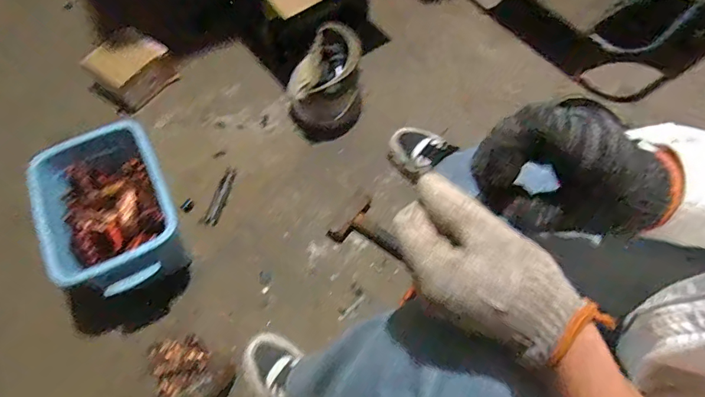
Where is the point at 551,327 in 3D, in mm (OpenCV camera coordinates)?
(115, 75, 258)

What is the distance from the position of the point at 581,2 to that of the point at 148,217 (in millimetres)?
1079

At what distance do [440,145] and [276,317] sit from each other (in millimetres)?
442

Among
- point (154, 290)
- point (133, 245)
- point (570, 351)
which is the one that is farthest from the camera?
point (154, 290)

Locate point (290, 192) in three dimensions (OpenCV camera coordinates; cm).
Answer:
(-12.6, -1.1, 90.0)

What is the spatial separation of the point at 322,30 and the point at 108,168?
0.482 meters

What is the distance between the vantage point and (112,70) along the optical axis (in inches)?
37.09

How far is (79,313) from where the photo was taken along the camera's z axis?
795mm

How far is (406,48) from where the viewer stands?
3.425 feet

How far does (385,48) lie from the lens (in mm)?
1053

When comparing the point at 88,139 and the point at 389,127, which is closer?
the point at 88,139

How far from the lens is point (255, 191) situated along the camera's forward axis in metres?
0.895

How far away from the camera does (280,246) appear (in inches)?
33.30

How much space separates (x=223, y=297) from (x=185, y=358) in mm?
169

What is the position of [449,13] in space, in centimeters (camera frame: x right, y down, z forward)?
(22.4, -43.0, 103.9)

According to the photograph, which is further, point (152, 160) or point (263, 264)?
point (263, 264)

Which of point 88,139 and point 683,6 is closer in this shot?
point 88,139

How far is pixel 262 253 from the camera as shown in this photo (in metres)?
0.841

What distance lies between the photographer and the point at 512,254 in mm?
261

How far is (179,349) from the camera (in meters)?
0.651

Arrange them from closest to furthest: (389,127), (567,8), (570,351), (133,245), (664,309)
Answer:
1. (570,351)
2. (664,309)
3. (133,245)
4. (389,127)
5. (567,8)

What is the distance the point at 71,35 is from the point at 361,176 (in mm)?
800

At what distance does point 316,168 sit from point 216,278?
29.2 cm
